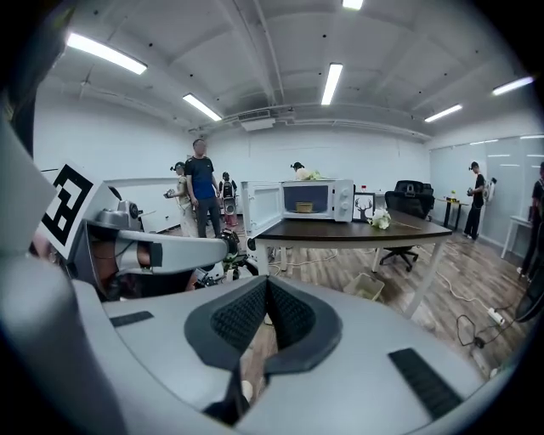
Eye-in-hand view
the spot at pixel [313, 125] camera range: 329 cm
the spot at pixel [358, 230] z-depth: 57 cm
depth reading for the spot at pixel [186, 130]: 326 cm
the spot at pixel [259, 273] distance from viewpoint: 72 cm
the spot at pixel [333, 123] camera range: 296 cm
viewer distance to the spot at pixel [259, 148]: 383 cm
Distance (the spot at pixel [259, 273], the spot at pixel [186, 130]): 478 cm
